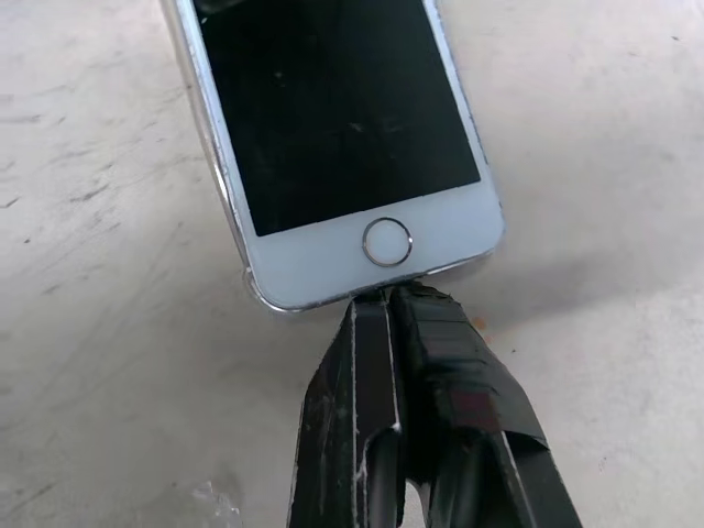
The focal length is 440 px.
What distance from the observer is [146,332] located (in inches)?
3.64

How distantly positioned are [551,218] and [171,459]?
10.9cm

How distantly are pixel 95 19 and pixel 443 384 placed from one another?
104 millimetres

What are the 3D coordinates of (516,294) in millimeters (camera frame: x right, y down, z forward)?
(44, 8, 111)

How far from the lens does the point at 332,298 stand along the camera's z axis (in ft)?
0.307

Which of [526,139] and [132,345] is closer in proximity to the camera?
[132,345]

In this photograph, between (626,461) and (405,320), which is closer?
(405,320)

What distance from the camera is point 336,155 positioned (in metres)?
0.094

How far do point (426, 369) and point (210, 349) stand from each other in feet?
0.167

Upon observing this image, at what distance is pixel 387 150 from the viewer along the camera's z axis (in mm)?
98

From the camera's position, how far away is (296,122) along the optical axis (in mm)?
93

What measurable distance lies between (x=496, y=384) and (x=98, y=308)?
0.080 meters

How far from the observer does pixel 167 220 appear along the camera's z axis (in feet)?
0.309

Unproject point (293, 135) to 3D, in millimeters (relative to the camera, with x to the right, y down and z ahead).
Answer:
(-11, -28, 93)

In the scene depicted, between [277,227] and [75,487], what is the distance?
0.221ft

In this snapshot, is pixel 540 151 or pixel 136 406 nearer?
pixel 136 406

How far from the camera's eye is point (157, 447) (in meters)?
0.091

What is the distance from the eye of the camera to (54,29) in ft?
0.304

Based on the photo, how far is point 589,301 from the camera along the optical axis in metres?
0.115

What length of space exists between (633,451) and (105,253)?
0.140 m

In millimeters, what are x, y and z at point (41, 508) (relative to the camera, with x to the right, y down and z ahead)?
(-61, 49, 86)
